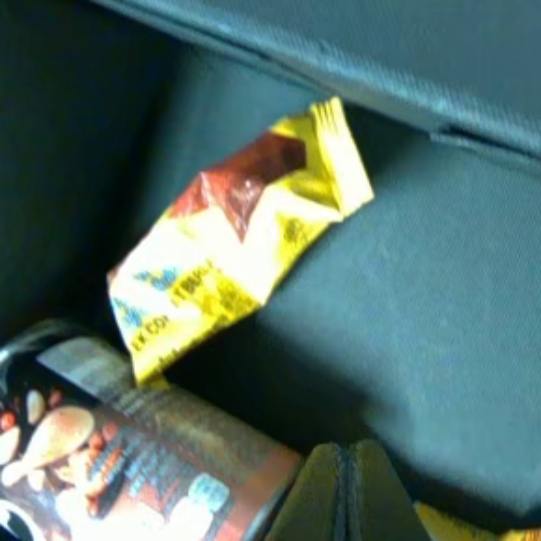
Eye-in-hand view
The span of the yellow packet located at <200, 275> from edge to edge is 40 millimetres.
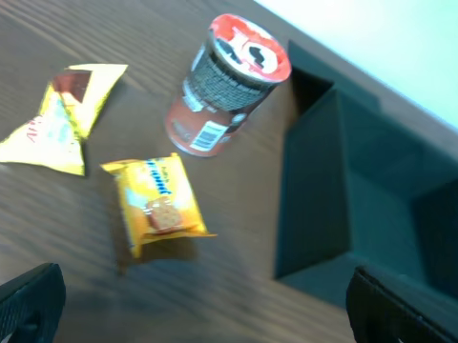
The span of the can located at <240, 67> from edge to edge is 57 millimetres.
